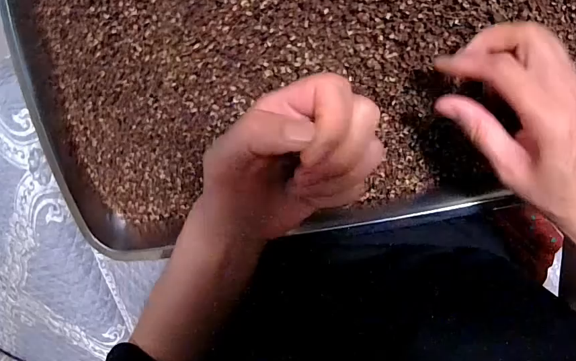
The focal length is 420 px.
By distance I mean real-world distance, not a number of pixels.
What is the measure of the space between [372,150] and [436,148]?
0.150m

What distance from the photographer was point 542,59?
0.678 feet

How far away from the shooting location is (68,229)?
1.809 feet

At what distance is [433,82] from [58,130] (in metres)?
0.355

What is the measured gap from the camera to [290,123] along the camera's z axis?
209 mm

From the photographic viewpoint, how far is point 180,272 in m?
0.303

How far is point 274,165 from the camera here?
0.231 meters

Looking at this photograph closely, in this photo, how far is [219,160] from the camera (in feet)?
0.714

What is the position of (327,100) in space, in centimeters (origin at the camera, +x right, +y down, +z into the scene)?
(2.0, -4.1, 20.7)

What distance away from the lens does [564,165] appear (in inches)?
8.12

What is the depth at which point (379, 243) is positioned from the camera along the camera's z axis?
349 mm

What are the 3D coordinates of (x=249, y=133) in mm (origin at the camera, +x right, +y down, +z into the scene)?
(-19, -22, 201)

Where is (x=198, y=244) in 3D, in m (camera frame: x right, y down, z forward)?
(-0.065, 0.046, 0.289)

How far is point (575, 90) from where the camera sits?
0.206 m
